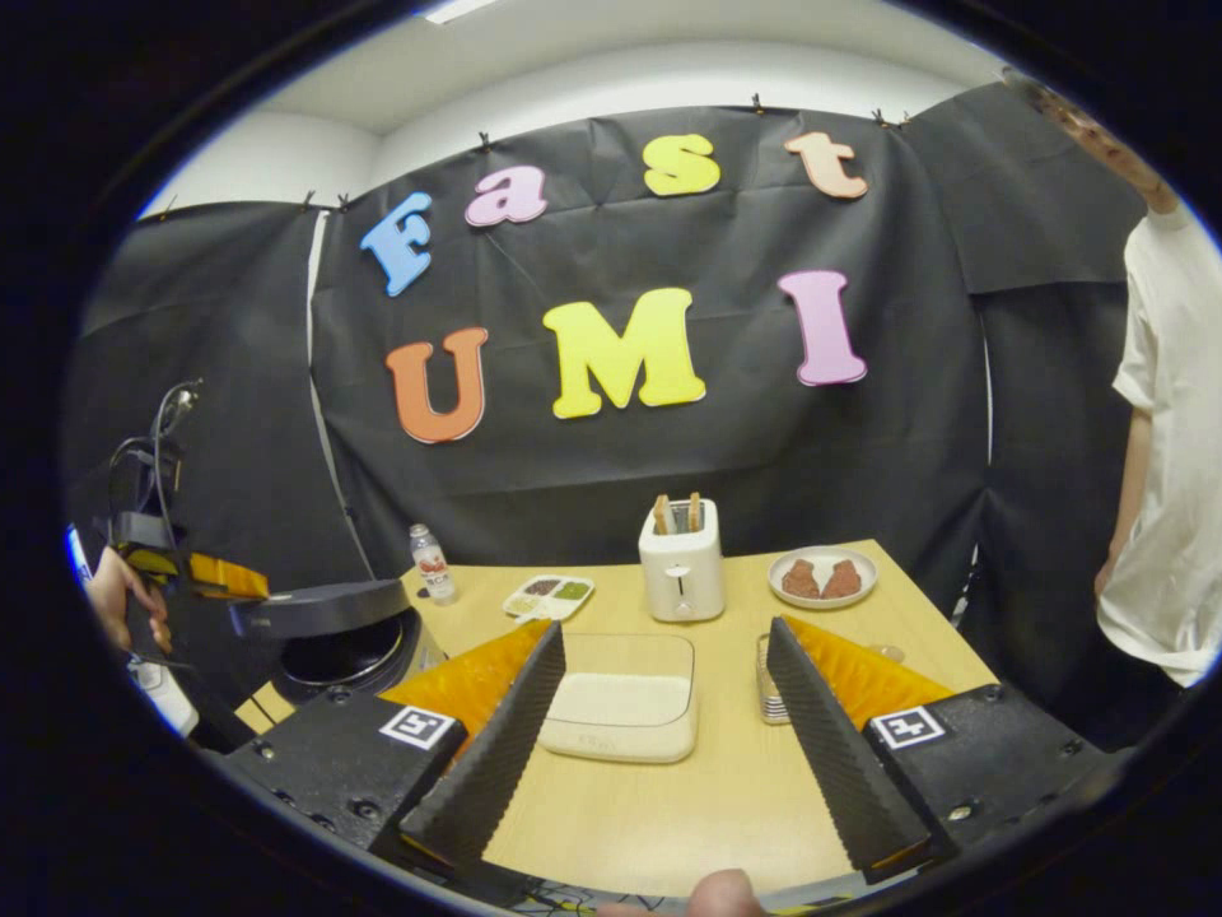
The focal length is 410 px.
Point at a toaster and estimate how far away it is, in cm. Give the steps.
Location: (684, 552)
Edges: (642, 565), (721, 558)
Apparent size = √((721 − 642)² + (565 − 558)²) = 79 px
True size ≈ 11.9 cm
Distance = focal length × true size ÷ apparent size = 410 × 11.9 ÷ 79 = 61.8 cm
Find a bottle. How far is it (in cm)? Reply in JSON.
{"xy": [423, 543], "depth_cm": 69.0}
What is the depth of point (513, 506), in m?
0.963
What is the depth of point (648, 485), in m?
0.948
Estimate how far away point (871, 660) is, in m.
0.096
